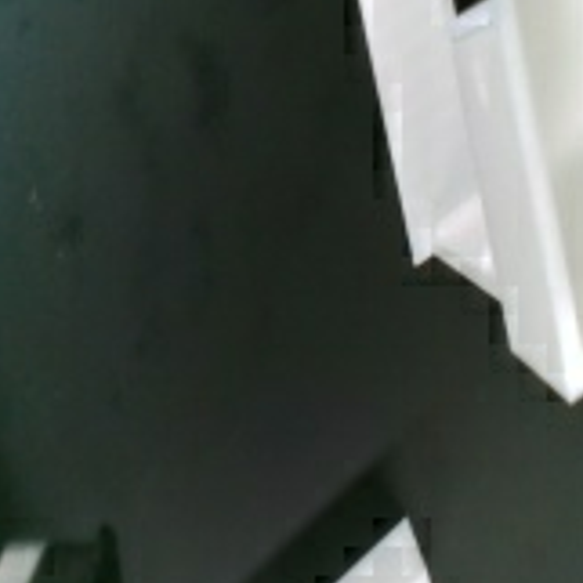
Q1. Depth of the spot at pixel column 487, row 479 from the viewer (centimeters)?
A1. It's roughly 23.9 centimeters from the lens.

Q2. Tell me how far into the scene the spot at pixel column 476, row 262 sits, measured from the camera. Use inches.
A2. About 7.8 inches.

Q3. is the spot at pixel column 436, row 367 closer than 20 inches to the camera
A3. Yes

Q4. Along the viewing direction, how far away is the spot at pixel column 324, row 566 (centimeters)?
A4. About 23.9 centimeters from the camera.

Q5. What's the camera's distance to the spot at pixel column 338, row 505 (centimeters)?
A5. Around 23.7 centimeters.

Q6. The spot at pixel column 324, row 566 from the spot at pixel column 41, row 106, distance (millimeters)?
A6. It's about 150 millimeters.

